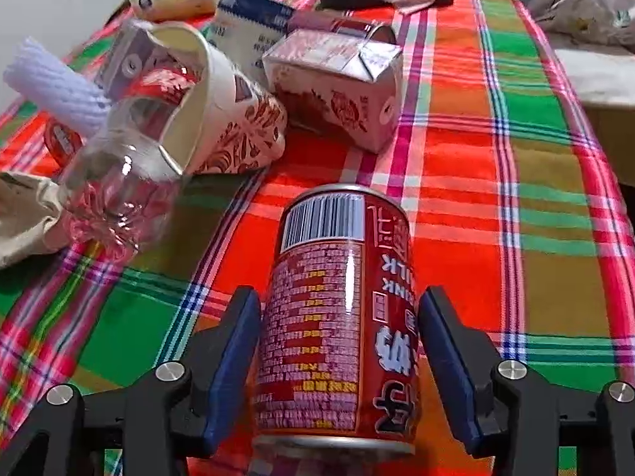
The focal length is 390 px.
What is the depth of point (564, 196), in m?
0.181
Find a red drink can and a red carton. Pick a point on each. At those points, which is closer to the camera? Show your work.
Red drink can: at (336, 381), depth ≈ 8.6 cm
Red carton: at (339, 85), depth ≈ 19.1 cm
Comparison: 8.6 < 19.1
Answer: red drink can
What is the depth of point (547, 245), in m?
0.163
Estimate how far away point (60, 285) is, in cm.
16.9
